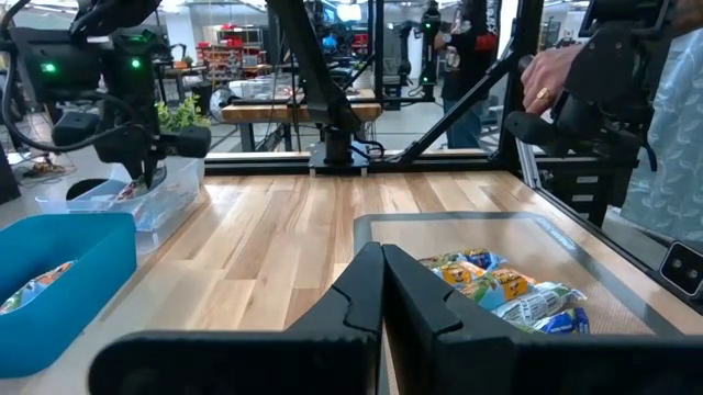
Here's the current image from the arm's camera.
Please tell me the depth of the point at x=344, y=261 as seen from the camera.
17.8 in
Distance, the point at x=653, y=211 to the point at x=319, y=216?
70.2 in
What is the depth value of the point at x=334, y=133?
29.2 in
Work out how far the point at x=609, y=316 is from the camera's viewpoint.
13.6 in
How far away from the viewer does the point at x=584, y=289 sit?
15.2 in
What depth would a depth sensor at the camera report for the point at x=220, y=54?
140.2 in
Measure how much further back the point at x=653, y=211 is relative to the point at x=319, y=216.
41.4 in
